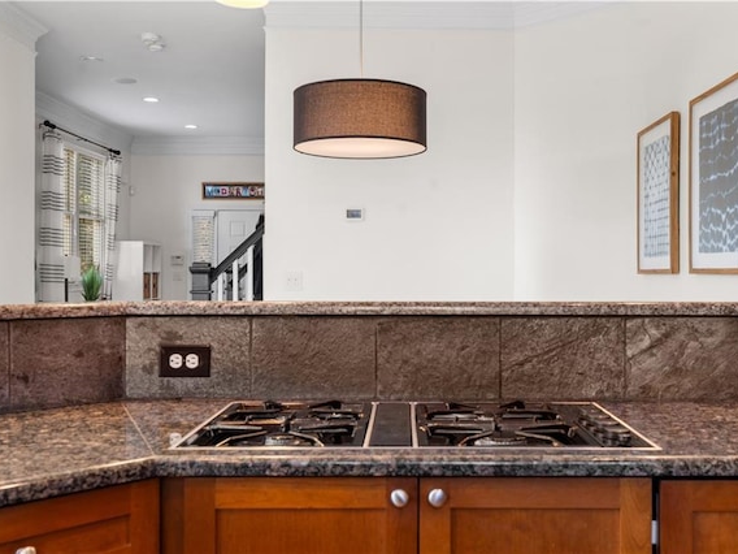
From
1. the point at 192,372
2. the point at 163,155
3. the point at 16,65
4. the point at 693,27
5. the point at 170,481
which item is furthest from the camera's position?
the point at 163,155

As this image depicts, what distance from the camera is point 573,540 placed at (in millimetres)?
1192

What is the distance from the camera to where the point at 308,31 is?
379 cm

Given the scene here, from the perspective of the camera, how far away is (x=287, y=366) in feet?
5.59

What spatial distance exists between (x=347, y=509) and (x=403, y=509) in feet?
0.33

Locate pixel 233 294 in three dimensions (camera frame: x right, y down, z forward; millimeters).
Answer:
(-1069, 138, 5146)

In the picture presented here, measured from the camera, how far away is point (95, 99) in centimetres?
619

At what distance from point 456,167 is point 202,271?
6.74ft

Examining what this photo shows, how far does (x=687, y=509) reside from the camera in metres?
1.18

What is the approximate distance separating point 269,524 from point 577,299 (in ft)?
8.99

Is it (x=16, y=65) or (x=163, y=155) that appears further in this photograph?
(x=163, y=155)

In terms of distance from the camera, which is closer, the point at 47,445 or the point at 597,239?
the point at 47,445

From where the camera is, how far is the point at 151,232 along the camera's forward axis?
26.7 feet

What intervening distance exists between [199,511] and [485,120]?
10.4 ft

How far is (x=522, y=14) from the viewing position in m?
3.75

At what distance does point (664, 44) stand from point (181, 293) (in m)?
6.57

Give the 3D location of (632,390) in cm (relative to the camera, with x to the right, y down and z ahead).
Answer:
(68, 29, 170)

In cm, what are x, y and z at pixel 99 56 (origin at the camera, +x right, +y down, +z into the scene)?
(-203, -166, 492)

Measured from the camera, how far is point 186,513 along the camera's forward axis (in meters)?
1.17

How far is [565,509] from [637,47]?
2.60 meters

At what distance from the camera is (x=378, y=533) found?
46.6 inches

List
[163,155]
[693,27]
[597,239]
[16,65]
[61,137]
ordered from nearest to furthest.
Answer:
[693,27] < [597,239] < [16,65] < [61,137] < [163,155]

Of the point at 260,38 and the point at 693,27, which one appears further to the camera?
the point at 260,38
